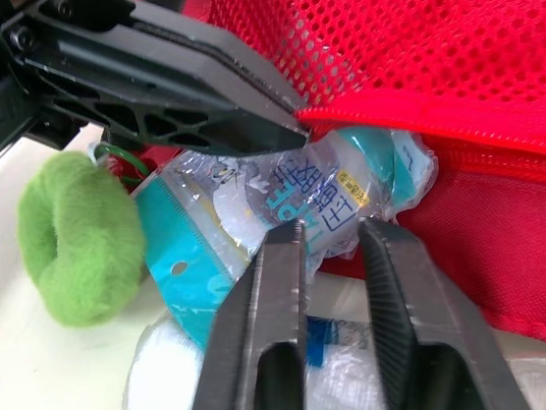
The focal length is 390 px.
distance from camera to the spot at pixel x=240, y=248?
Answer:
~4.6 inches
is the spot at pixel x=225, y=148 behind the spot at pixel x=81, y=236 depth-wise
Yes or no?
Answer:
no
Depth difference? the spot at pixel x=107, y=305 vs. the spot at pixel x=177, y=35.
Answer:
~1.0 inches
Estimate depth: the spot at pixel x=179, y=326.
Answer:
~4.9 inches
